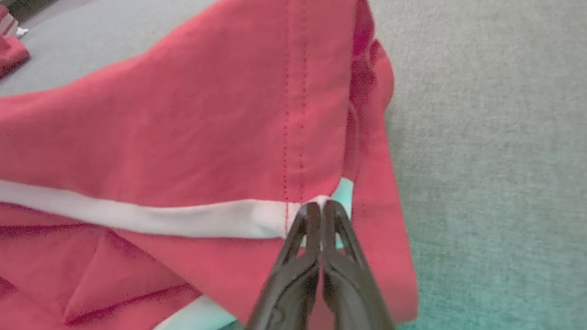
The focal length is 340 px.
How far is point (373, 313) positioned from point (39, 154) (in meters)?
0.141

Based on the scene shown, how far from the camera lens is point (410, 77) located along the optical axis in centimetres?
18.4

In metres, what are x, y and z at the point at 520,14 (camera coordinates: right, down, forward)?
(0.137, -0.092, 0.200)

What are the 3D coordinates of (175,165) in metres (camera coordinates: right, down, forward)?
(-0.043, 0.000, 0.129)

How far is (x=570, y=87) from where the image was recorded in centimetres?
15.3

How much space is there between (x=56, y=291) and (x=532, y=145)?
206mm

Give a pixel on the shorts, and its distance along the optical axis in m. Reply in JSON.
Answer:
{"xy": [183, 106], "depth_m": 0.127}

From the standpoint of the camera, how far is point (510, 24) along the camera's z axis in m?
0.195

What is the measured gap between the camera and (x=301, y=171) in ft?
0.391

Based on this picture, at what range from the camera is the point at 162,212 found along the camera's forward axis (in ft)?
0.426

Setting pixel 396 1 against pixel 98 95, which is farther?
pixel 396 1

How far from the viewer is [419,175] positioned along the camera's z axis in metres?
0.143

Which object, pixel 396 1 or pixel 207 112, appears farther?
pixel 396 1

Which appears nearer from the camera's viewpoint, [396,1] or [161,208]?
[161,208]

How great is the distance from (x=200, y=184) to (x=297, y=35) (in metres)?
0.063

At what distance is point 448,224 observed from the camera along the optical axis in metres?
0.127

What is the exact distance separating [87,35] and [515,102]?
40.0 centimetres

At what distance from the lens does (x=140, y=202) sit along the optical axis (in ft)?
0.436
